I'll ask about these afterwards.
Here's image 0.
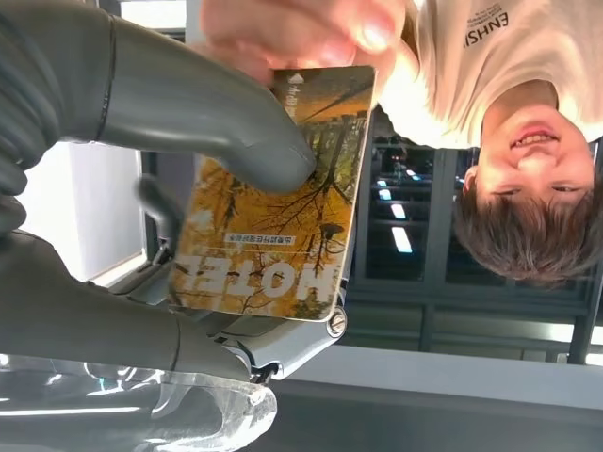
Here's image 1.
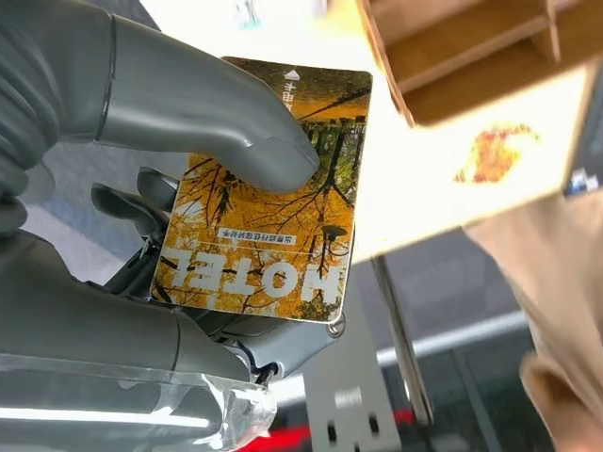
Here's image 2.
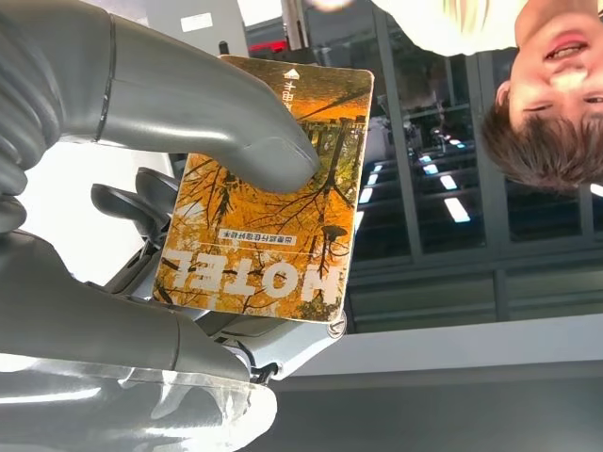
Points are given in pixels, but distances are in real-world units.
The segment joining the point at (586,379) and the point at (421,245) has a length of 4.3 feet.
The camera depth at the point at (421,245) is 9.8 feet.
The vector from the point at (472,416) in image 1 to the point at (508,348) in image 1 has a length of 1.8 feet.
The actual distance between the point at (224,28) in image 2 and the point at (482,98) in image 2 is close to 8.0 feet.
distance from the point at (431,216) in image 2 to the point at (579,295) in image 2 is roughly 3.7 feet
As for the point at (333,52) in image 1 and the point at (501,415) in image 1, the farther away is the point at (501,415) in image 1.
